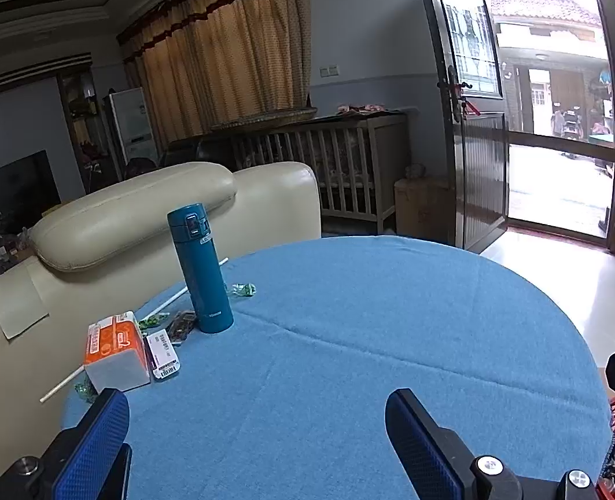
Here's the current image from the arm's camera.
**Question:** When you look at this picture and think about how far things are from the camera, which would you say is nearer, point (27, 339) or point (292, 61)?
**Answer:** point (27, 339)

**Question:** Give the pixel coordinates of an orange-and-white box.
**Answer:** (116, 350)

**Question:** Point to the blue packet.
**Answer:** no blue packet in this image

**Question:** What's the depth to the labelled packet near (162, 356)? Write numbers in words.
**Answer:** five hundred nine millimetres

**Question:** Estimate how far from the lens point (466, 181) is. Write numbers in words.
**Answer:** one thousand seven hundred eighty millimetres

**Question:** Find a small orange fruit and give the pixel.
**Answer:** no small orange fruit in view

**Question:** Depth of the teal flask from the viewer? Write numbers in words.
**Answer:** five hundred forty-nine millimetres

